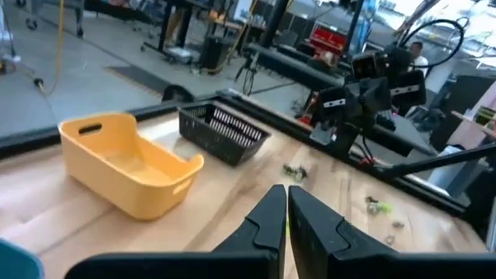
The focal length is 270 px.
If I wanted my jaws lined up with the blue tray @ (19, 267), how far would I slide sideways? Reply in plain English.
Roughly 163 millimeters to the left for the blue tray.
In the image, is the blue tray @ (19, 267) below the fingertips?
Yes.
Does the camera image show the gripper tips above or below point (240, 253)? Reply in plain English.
In the camera image, the gripper tips are above point (240, 253).
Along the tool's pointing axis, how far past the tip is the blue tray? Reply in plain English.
Around 34 millimeters forward.
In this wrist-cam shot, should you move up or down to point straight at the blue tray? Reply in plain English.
Looks like down.
